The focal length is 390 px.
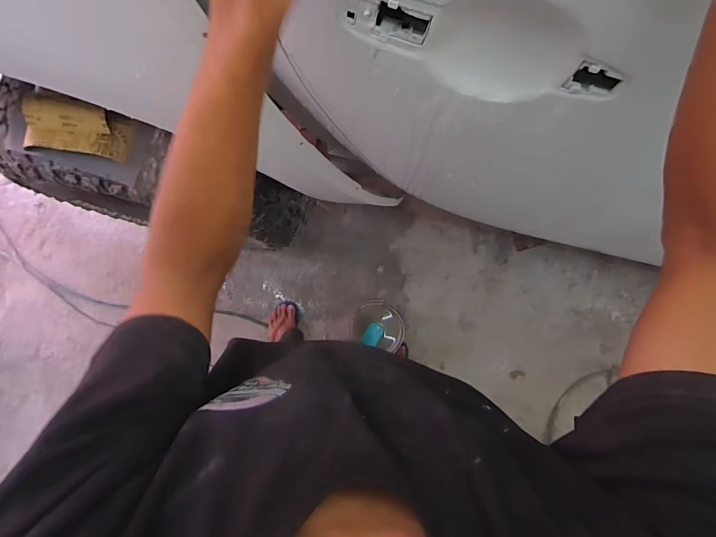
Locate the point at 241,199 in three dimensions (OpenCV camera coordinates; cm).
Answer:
(-10.5, -6.2, 34.8)

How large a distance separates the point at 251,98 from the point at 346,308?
1.365m

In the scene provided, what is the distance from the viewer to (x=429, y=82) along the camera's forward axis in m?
0.378

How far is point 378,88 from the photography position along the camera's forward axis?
0.406 meters

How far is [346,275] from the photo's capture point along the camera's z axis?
163.4 centimetres

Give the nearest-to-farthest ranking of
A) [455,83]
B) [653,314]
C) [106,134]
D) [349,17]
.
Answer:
1. [653,314]
2. [349,17]
3. [455,83]
4. [106,134]

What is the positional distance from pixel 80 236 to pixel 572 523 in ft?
6.644

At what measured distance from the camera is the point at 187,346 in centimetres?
29.2

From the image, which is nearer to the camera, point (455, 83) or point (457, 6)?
point (457, 6)

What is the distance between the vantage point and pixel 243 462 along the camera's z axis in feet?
0.725

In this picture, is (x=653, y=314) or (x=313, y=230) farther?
(x=313, y=230)

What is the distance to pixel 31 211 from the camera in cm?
166.8

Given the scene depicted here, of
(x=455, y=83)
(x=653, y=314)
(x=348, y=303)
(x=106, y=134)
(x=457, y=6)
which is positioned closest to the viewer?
(x=653, y=314)

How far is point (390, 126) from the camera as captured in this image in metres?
0.463

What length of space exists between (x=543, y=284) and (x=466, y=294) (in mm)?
351

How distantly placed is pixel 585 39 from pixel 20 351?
84.61 inches

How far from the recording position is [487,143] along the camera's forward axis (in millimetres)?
451

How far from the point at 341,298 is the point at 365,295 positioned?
0.333 ft

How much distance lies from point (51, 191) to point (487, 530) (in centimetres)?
145.7

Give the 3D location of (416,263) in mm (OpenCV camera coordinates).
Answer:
(253, -22, 1662)

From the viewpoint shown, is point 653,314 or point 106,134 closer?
point 653,314

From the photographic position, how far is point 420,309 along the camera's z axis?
5.488 ft

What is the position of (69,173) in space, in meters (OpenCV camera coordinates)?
(-0.604, -0.199, 0.807)
